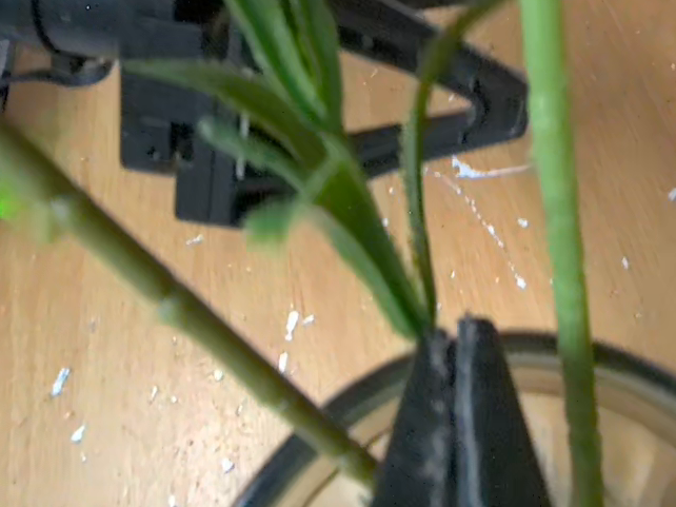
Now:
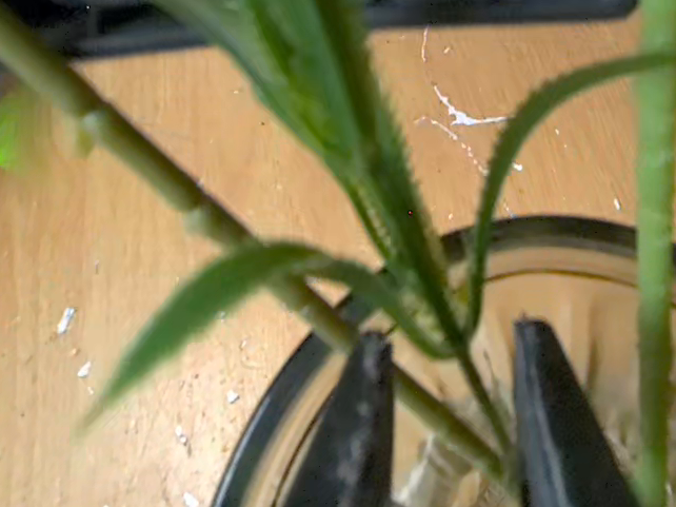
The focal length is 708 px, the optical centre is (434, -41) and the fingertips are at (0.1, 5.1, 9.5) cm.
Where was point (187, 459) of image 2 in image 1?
out of view
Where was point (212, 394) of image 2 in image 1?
[206, 462]
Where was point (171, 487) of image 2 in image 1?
out of view
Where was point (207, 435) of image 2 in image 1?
out of view
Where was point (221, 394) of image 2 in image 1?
[216, 463]
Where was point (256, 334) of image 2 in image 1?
[253, 399]
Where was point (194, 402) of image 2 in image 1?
[188, 470]
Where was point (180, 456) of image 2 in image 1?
out of view
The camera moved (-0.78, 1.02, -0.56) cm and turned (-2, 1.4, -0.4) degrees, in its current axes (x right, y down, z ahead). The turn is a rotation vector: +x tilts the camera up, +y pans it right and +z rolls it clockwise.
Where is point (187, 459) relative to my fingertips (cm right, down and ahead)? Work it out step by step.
Same point in image 1: out of view, so can't triangulate
Estimated depth ≈ 29.4 cm
Right of the camera ≈ -10.3 cm
Down from the camera ≈ 19.4 cm
Offset = (right, down, depth) - fingertips = (-10.3, 19.4, 29.4) - (0.1, 5.1, 9.5) = (-10.4, 14.3, 19.9) cm
Is that point where the fingertips would close? no
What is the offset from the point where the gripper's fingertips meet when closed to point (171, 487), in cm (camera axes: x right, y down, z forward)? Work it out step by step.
Same point in image 1: out of view, so can't triangulate
Estimated depth ≈ 28.9 cm
Right of the camera ≈ -10.8 cm
Down from the camera ≈ 20.1 cm
Offset = (right, down, depth) - fingertips = (-10.8, 20.1, 28.9) - (0.1, 5.1, 9.5) = (-10.9, 15.0, 19.4) cm
Is that point where the fingertips would close? no
